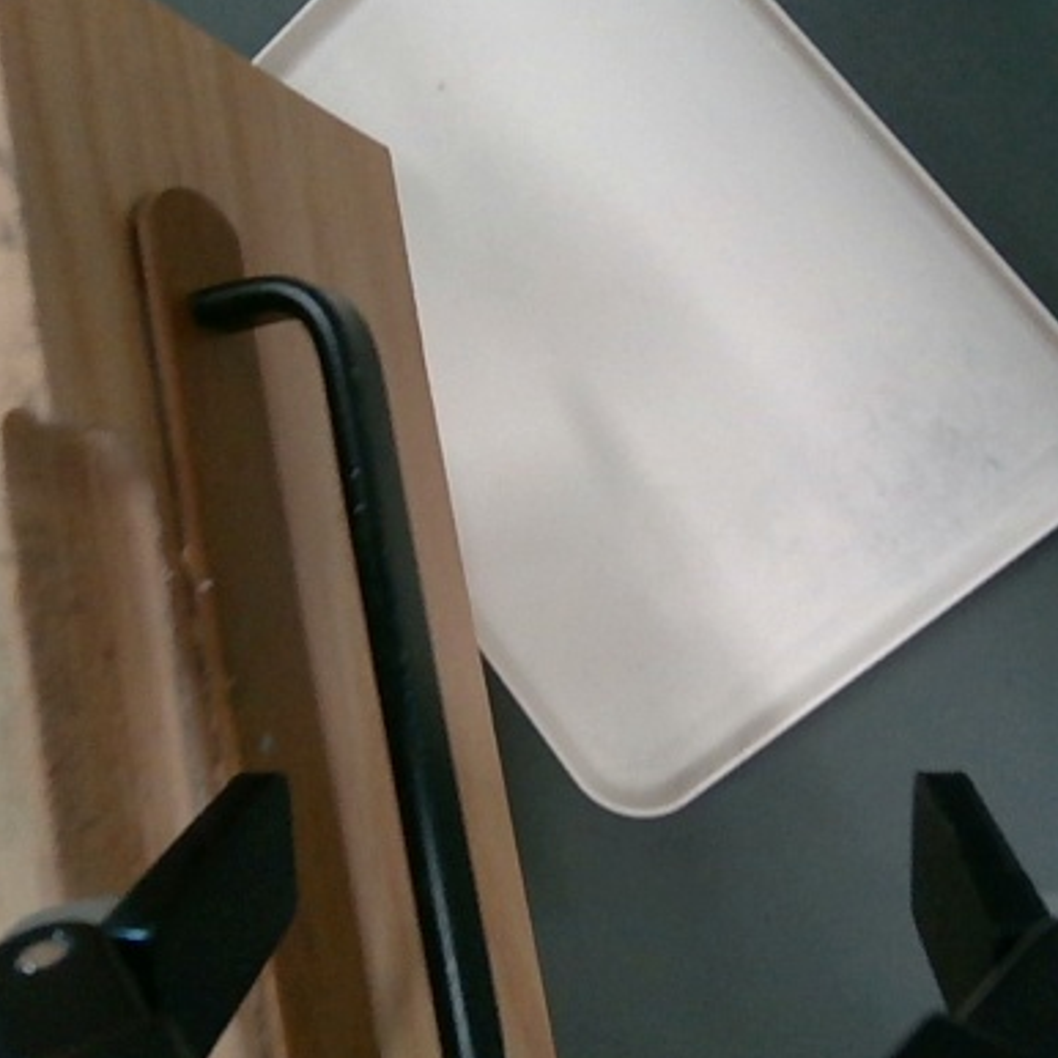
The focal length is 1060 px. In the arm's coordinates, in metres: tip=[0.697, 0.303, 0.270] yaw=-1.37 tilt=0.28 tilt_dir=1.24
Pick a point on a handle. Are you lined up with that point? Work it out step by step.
Handle: at (385, 598)
Where the gripper would land: (808, 568)
Gap right in the picture: about -0.043 m
Gap up in the picture: about 0.026 m, ignoring height (the point only appears below the landing spot because of the viewpoint)
Picture right, in the arm's axes = (cos(yaw), sin(yaw)) = (cos(-1.37), sin(-1.37)) = (0.199, -0.980)
Picture up, in the arm's axes = (-sin(yaw), cos(yaw)) = (0.980, 0.199)
Move = gap right * picture right + gap up * picture up = -0.043 * (0.199, -0.980) + 0.026 * (0.980, 0.199) = (0.017, 0.047) m
Target = tip + move = (0.697, 0.303) + (0.017, 0.047) = (0.714, 0.350) m
Distance to move = sqrt(0.017^2 + 0.047^2) = 0.050 m
Lined up (within 0.02 m)? 0.050 >= 0.02, so no
